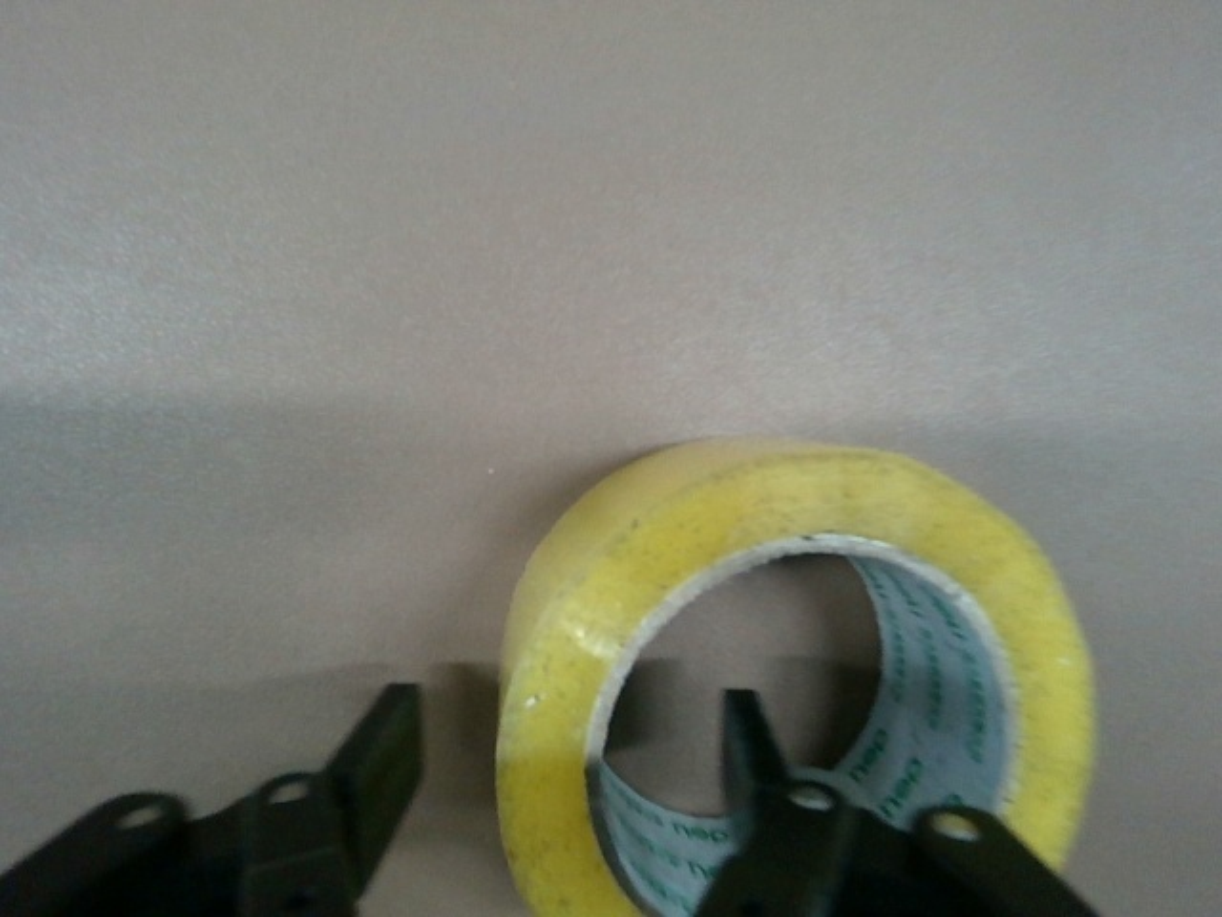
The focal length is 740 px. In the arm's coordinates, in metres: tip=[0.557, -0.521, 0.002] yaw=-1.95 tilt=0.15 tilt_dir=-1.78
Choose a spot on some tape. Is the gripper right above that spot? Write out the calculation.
Tape: at (982, 717)
Going straight down, the gripper lands at: (570, 746)
Error right in the image ≈ 0.076 m
Error up in the image ≈ 0.014 m
Image right, in the arm's axes = (cos(yaw), sin(yaw)) = (cos(-1.95), sin(-1.95)) = (-0.370, -0.929)
Image up, in the arm's axes = (-sin(yaw), cos(yaw)) = (0.929, -0.370)
Move = error right × image right + error up × image up = 0.076 × (-0.370, -0.929) + 0.014 × (0.929, -0.370) = (-0.015, -0.076) m
Target = tip + move = (0.557, -0.521) + (-0.015, -0.076) = (0.542, -0.597) m
Length of the move = √((-0.015)² + (-0.076)²) = 0.077 m
Lined up (within 0.02 m)? 0.077 ≥ 0.02, so no
